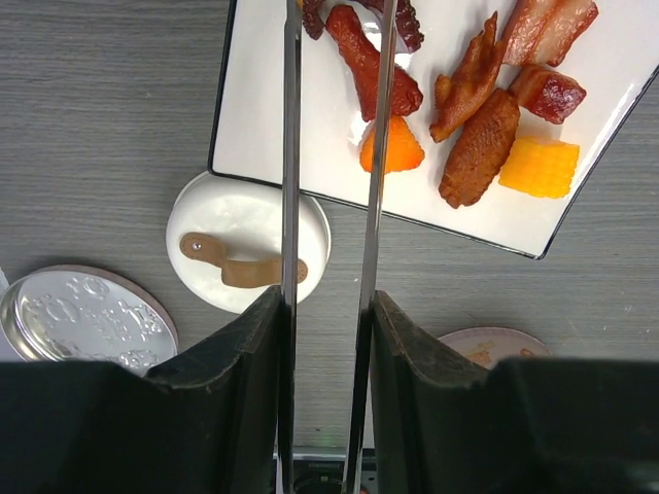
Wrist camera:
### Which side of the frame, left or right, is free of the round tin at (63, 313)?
Right

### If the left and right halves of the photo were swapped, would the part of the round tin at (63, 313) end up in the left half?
No

